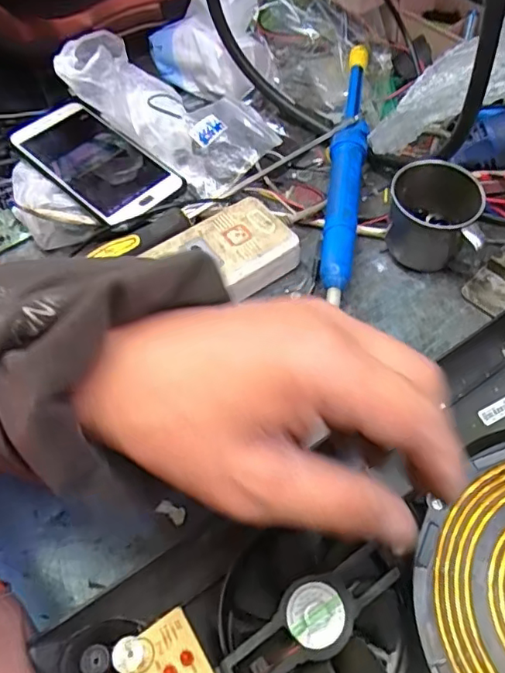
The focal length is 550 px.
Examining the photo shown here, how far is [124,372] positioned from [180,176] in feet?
1.027

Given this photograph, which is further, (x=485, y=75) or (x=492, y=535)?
(x=485, y=75)

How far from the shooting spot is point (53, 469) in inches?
7.83

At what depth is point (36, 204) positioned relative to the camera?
1.511ft

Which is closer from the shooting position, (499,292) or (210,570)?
(210,570)

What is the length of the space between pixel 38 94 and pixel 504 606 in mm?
608

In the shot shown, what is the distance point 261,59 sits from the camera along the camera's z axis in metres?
0.550

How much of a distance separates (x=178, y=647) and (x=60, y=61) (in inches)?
16.92

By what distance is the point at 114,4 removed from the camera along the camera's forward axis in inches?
20.16

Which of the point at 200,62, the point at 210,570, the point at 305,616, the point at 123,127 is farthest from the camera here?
the point at 200,62

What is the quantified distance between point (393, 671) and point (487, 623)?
58 millimetres

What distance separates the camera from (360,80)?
0.547 m

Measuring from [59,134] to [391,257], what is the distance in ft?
1.061

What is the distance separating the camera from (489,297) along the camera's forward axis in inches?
16.35

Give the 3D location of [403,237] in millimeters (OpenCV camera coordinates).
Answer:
(120, -79, 424)

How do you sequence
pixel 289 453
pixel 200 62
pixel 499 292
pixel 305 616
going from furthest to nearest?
1. pixel 200 62
2. pixel 499 292
3. pixel 305 616
4. pixel 289 453

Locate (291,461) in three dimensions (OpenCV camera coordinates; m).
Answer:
(0.014, 0.043, 0.194)

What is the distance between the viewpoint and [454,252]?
0.422 metres

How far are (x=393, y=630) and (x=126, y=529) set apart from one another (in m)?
0.162

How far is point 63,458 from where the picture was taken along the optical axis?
0.200 m

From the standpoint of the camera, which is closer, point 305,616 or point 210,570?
point 305,616

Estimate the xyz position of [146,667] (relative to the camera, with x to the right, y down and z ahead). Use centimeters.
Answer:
(-4.8, 15.5, 27.6)

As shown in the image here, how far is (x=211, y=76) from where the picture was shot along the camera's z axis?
1.775 feet
